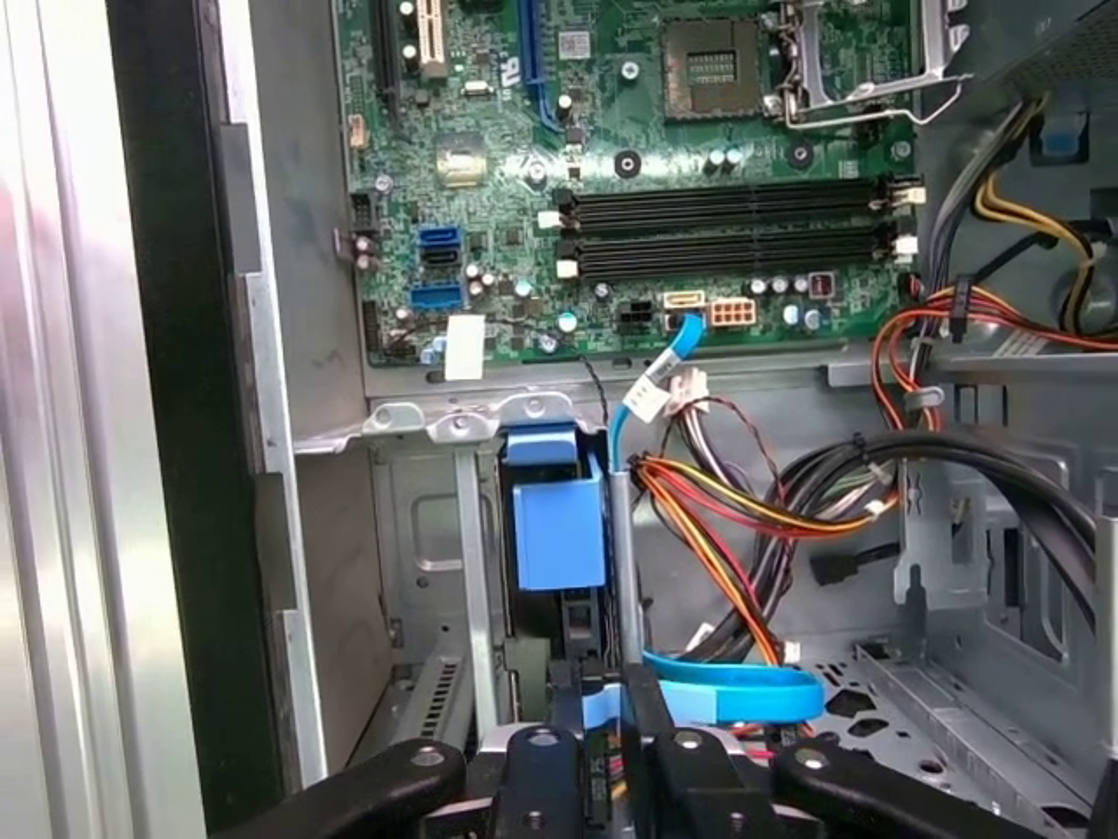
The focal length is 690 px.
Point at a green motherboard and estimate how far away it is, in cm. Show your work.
Position in the image: (565, 161)
Endpoints: (350, 182), (911, 174)
Apparent size = √((911 - 350)² + (182 - 174)²) = 561 px
True size ≈ 24.1 cm
Depth = focal length · true size / apparent size = 690 · 24.1 / 561 = 29.6 cm
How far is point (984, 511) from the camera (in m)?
0.270
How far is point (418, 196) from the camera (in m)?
0.299
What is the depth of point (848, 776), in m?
0.101
